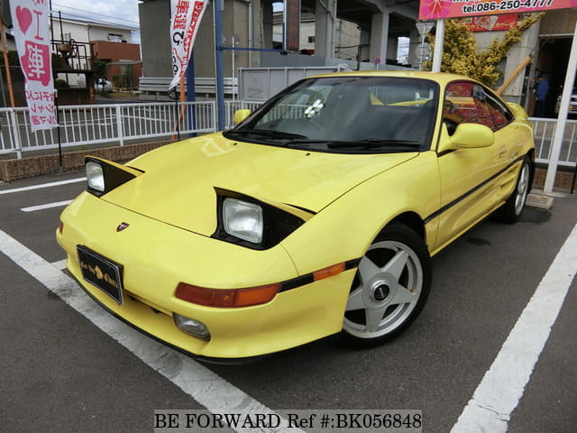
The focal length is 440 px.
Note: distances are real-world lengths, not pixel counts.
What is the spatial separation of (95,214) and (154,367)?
2.84 feet

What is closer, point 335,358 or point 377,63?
point 335,358

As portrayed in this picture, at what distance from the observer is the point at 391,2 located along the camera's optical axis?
22.4m

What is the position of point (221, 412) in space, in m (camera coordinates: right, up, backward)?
(-0.30, -0.87, -1.96)

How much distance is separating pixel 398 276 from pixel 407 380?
20.5 inches

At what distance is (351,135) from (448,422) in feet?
5.59

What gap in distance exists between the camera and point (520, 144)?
4121 millimetres

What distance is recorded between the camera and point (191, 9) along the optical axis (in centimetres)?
764

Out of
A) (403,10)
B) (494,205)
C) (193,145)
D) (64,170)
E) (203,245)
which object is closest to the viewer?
(203,245)

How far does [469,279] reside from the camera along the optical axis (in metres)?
3.33

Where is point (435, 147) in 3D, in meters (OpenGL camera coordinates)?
(0.91, 0.42, -2.71)

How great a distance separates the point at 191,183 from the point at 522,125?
11.3ft

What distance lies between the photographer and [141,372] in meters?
2.21

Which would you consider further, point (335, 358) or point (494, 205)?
point (494, 205)

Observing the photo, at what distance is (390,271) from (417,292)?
30cm

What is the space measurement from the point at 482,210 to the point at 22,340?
3.26 metres

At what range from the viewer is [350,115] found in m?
2.96

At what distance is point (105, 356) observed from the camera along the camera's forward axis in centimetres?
232

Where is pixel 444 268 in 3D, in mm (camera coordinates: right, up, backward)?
(1232, -411, -3500)

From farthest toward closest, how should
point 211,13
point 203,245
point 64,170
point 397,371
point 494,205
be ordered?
point 211,13
point 64,170
point 494,205
point 397,371
point 203,245

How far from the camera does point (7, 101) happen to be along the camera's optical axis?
15.0 metres

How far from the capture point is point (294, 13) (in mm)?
9617

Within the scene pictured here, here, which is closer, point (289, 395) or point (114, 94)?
point (289, 395)
